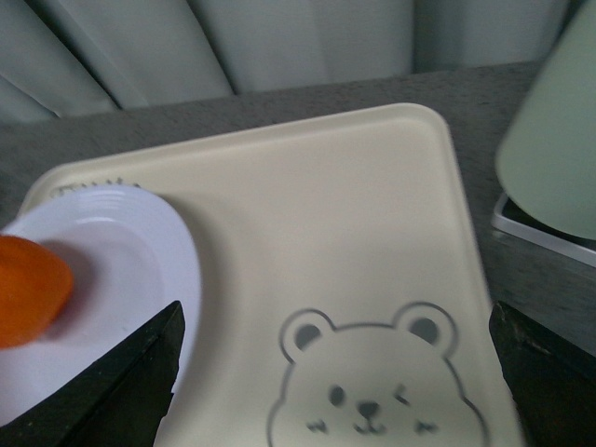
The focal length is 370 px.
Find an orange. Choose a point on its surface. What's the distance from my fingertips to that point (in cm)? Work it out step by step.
Where the fingertips would meet: at (327, 311), depth ≈ 10.0 cm
Orange: at (35, 278), depth ≈ 23.8 cm
Forward = object depth − fingertip depth = 23.8 − 10.0 = 13.8 cm
Right of the fingertips ≈ -17.8 cm
Down from the fingertips ≈ 1.0 cm
Distance = √(forward² + right² + down²) = √(13.8² + (-17.8)² + 1.0²) = 22.5 cm
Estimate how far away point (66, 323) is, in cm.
27.1
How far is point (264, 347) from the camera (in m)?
0.225
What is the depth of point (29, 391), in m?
0.252
